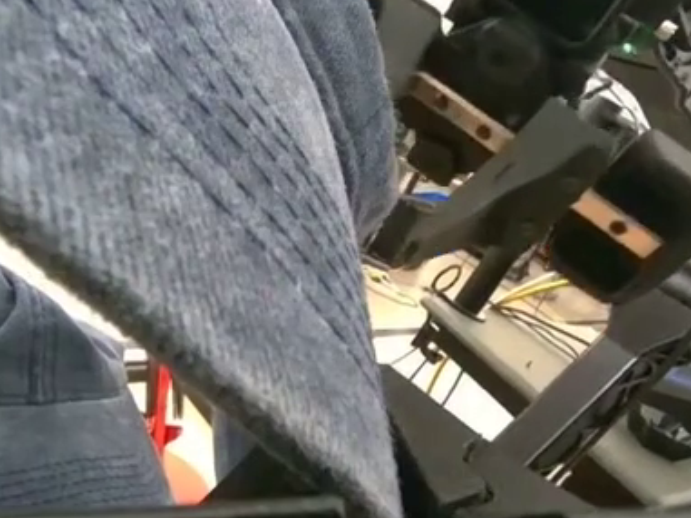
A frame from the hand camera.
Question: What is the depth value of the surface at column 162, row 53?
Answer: It's about 7.2 centimeters away.

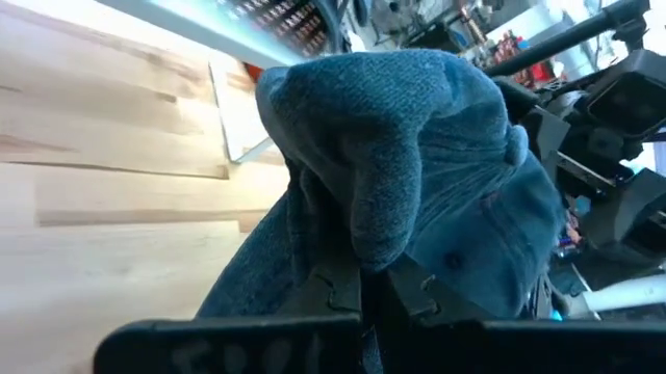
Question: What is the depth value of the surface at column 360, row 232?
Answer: It's about 8.4 centimeters away.

